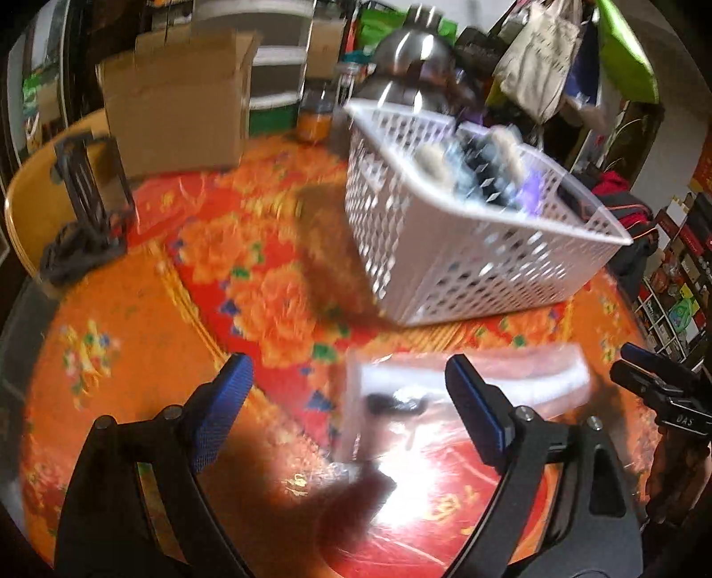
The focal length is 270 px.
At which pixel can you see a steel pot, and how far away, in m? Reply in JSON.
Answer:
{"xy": [409, 57], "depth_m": 0.275}

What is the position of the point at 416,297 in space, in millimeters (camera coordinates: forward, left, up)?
(175, -44, -11)

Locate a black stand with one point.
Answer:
[84,195]

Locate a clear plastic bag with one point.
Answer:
(445, 400)

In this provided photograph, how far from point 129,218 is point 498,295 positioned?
1.254 ft

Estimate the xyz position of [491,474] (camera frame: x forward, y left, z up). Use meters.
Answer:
(0.140, -0.103, -0.140)

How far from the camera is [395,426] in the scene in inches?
6.01

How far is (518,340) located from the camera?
0.226m

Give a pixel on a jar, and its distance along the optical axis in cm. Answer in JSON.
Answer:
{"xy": [315, 116], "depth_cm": 39.2}

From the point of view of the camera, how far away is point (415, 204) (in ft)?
0.426

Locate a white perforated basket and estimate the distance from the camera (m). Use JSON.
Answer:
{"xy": [445, 249], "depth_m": 0.137}

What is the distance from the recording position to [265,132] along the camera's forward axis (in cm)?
44.4

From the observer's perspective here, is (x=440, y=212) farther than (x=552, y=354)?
No

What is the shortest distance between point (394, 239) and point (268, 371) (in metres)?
0.121

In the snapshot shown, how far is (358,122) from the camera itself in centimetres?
18.1

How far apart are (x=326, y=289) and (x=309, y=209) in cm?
11.8

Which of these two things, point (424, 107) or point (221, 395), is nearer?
point (221, 395)

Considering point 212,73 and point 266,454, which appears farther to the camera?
point 212,73

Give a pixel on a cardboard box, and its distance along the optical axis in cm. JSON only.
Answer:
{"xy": [178, 102], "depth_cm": 24.2}

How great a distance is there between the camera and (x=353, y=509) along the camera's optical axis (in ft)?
0.396

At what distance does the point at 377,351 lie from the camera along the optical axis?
7.87 inches

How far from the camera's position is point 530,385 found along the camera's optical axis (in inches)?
6.79

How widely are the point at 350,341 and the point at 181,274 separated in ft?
0.527
